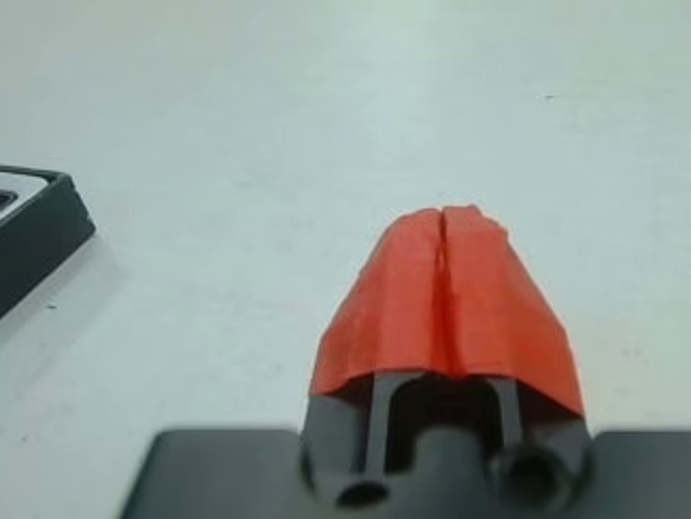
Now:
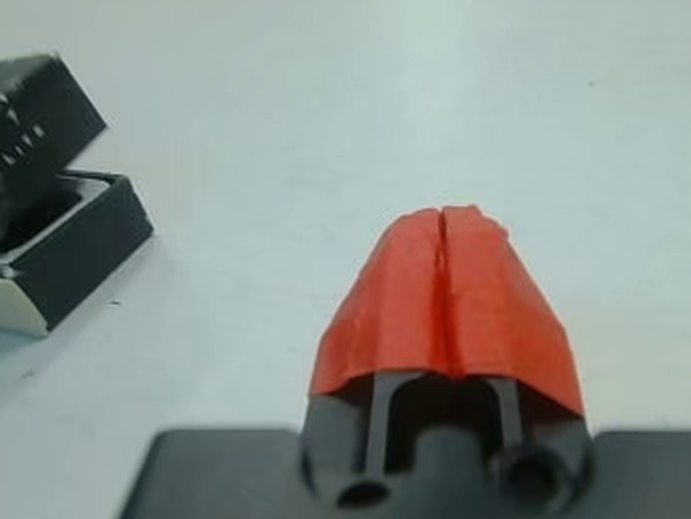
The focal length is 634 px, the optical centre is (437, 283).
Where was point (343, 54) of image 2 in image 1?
[301, 53]
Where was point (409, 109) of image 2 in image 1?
[366, 113]
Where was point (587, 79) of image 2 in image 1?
[544, 90]
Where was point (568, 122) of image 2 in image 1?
[524, 132]
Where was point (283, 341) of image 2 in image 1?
[229, 349]
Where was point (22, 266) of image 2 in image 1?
out of view
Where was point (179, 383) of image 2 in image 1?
[118, 392]
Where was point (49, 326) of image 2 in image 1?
out of view
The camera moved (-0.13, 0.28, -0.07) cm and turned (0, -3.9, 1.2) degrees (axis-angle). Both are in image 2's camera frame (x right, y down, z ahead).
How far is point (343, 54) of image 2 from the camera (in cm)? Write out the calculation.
In image 1: (301, 53)
Lens distortion: small
With the camera's turn undone = (301, 53) rotated by (0, 3.9, -1.2) degrees = (341, 58)
Parallax in y = 58 − 54 = 4 px, too small to triangulate
Depth ≈ 31.6 cm
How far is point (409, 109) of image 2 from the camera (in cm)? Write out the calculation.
In image 1: (366, 113)
Lens distortion: small
With the camera's turn undone = (366, 113) rotated by (0, 3.9, -1.2) degrees = (406, 115)
Parallax in y = 115 − 109 = 6 px, too small to triangulate
Depth ≈ 25.9 cm
